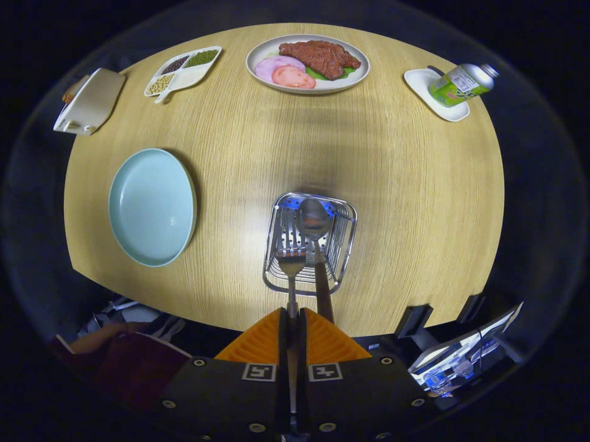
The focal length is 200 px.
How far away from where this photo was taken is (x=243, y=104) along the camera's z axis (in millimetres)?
254

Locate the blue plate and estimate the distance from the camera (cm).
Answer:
(153,205), 26.9 cm

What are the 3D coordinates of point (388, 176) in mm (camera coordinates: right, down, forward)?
(131, -73, 257)

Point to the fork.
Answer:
(291, 265)

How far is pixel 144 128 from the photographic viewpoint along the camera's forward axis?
26.0 cm

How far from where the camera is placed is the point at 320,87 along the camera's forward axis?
236mm

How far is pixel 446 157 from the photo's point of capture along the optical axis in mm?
246

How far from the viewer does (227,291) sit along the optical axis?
286mm

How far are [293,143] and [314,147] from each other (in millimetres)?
29

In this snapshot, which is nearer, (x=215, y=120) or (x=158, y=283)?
(x=215, y=120)

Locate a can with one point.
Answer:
(461, 83)

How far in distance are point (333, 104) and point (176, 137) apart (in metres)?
0.255

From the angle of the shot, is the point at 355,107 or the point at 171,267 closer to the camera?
the point at 355,107

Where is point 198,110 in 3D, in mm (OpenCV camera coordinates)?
(-157, -213, 256)

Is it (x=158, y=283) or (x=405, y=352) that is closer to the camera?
(x=158, y=283)

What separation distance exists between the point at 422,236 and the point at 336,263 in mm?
144

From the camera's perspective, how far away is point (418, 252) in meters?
0.264

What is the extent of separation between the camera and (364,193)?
0.857 ft

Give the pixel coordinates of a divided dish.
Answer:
(182, 70)

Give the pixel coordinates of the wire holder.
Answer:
[310, 245]

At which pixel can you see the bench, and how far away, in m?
[399, 202], 0.260 m

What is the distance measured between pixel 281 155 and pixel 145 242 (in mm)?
280

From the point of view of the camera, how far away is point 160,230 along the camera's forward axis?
0.274 meters
